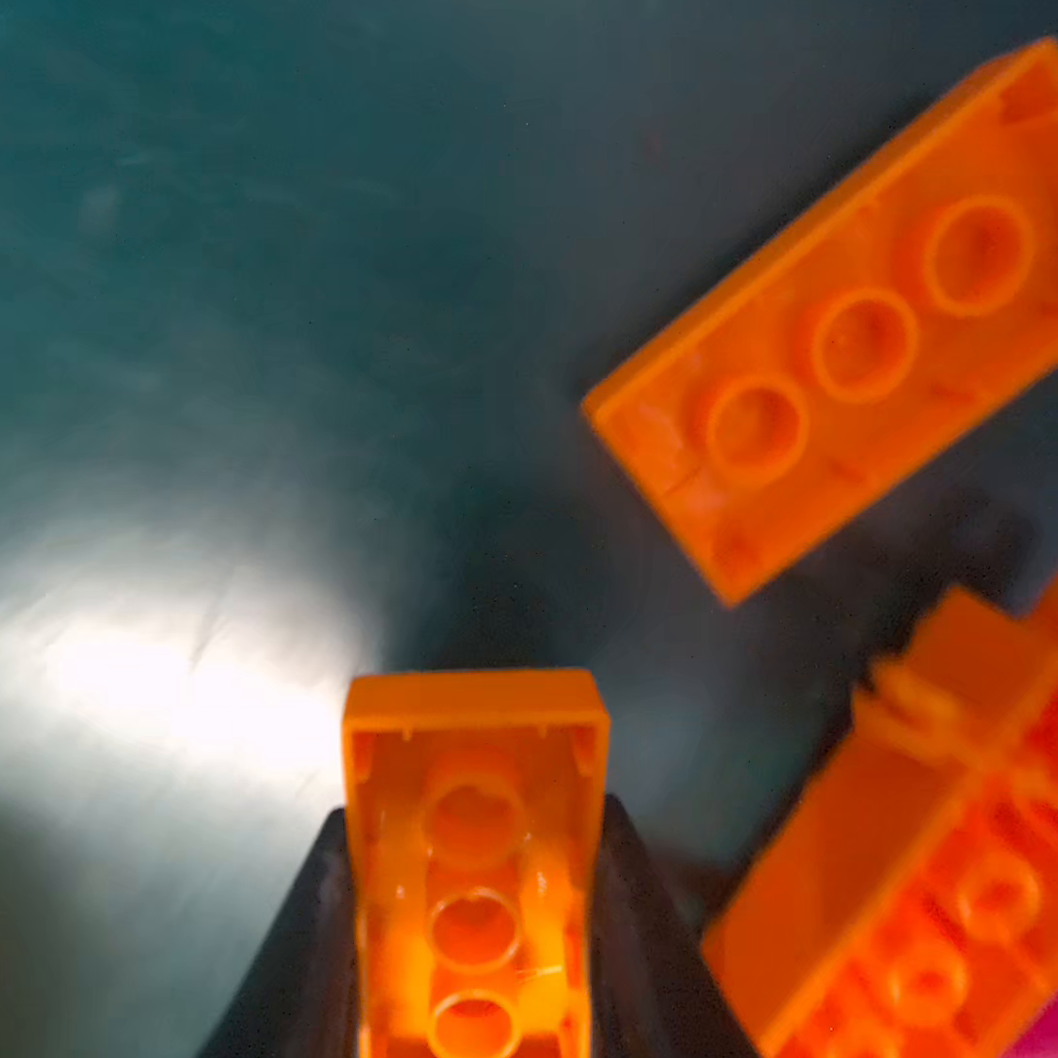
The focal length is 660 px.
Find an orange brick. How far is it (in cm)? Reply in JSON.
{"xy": [961, 264], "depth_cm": 8.7}
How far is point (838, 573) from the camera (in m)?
0.106
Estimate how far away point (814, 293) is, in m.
0.087
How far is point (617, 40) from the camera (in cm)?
8.7
